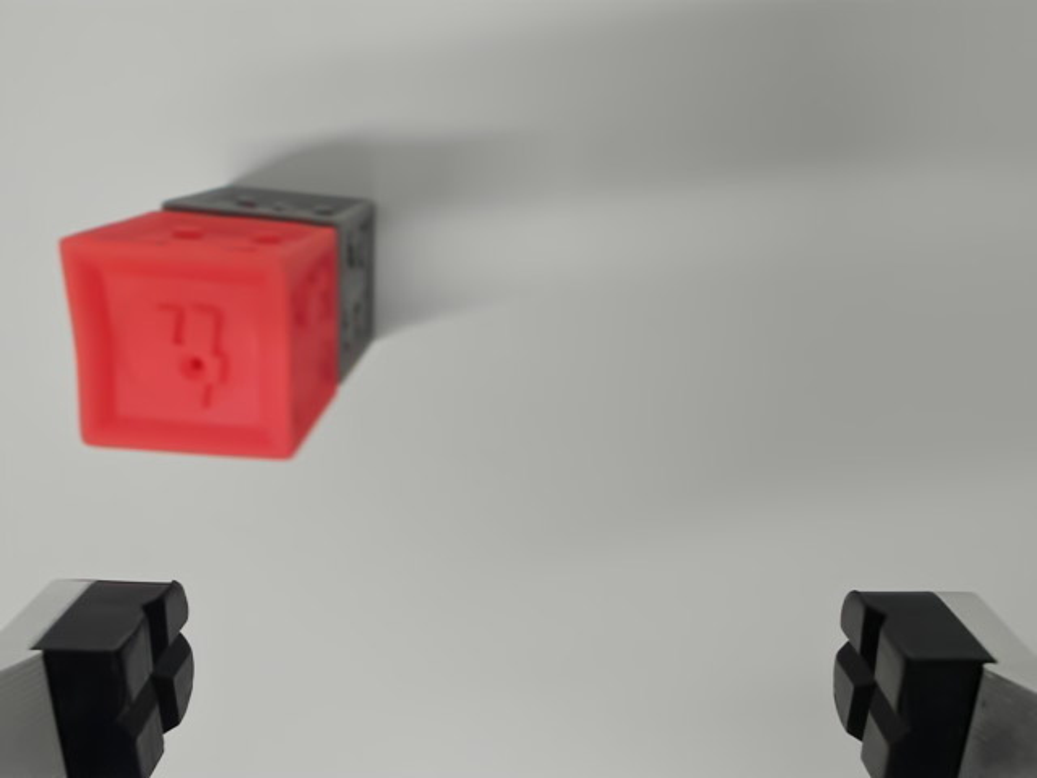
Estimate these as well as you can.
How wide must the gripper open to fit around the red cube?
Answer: 2.8 inches
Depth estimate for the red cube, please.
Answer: 8.0 inches
